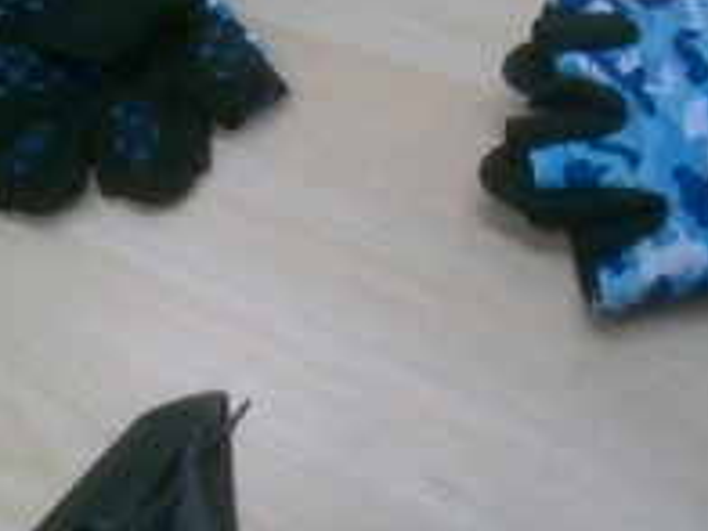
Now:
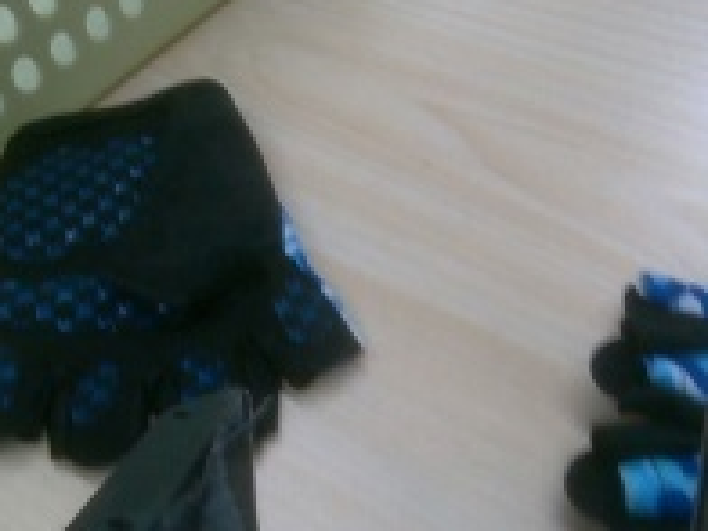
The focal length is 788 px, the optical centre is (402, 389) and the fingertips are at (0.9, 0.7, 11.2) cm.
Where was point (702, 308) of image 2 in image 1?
[612, 9]
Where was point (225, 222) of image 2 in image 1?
out of view
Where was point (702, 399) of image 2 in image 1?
[608, 83]
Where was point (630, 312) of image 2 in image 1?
[541, 19]
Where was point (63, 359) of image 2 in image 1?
out of view
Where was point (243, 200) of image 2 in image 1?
out of view
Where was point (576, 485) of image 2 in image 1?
[491, 177]
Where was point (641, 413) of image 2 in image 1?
[550, 106]
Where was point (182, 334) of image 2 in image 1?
[113, 89]
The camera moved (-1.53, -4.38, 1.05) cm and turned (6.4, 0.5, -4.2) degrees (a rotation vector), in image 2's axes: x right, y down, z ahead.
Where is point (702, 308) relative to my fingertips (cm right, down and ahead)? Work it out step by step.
Match in image 1: (612, 9)
Lens distortion: small
Without the rotation = (612, 9) rotated by (-6.4, -0.5, 4.2) degrees = (618, 128)
Parallax in y = 128 - 308 = -180 px
Pixels from centre = 128 - 389 = -261 px
Depth = (focal length * move down - pixels from centre * move ahead) / parallax = (788 * (-4.38) - (-261) * 1.05) / (-180) = (-3451.44 - (-274.05)) / (-180) = -3177.39 / (-180) = 17.7 cm
Right of the camera = (x - centre x) * depth / focal length = (702 - 402) * 17.7 / 788 = 6.7 cm
Down from the camera = (y - centre y) * depth / focal length = (308 - 389) * 17.7 / 788 = -1.8 cm
From the fingertips = (right, down, depth) - fingertips = (6.7, -1.8, 17.7) - (0.9, 0.7, 11.2) = (5.8, -2.5, 6.5) cm
If I closed now, would that point be between the fingertips? no
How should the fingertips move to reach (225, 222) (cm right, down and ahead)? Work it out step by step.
Match in image 1: out of view, so can't triangulate
Depth ~ 20.0 cm
Right of the camera = (x - centre x) * depth / focal length = (225 - 402) * 20.0 / 788 = -4.5 cm
Down from the camera = (y - centre y) * depth / focal length = (222 - 389) * 20.0 / 788 = -4.2 cm
From the fingertips = (right, down, depth) - fingertips = (-4.5, -4.2, 20.0) - (0.9, 0.7, 11.2) = (-5.4, -4.9, 8.8) cm
If I closed now, would that point be between the fingertips? no
